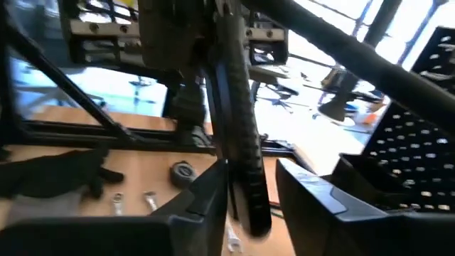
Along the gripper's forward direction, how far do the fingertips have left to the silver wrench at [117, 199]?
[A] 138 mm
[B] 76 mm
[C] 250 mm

C

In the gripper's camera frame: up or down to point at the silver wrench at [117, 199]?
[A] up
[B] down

B

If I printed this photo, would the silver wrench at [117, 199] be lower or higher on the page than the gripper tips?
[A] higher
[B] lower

B

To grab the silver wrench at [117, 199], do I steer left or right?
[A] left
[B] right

A

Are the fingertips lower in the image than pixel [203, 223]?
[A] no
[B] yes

A

